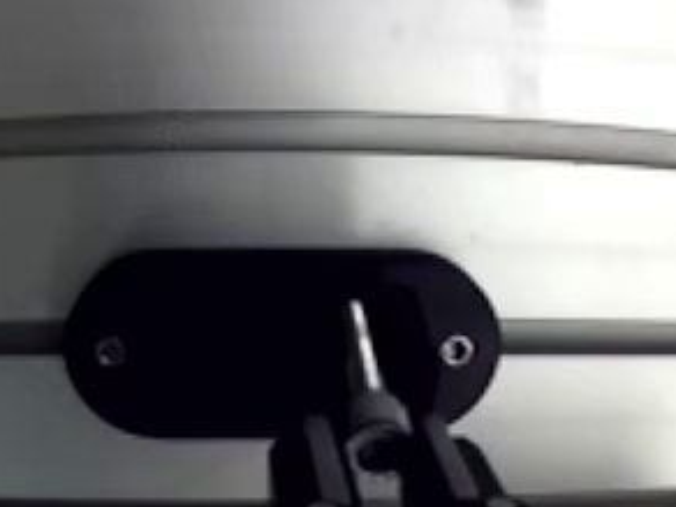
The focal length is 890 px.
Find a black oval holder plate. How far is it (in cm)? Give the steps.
Pixel: (186, 350)
Opposite edges: (59, 343), (501, 343)
Apparent size = 501 − 59 = 442 px
Physical size ≈ 10.6 cm
Depth = focal length × physical size / apparent size = 890 × 10.6 / 442 = 21.3 cm
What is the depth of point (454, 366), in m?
0.208
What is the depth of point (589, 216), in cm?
20.5
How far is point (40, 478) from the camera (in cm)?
23.2
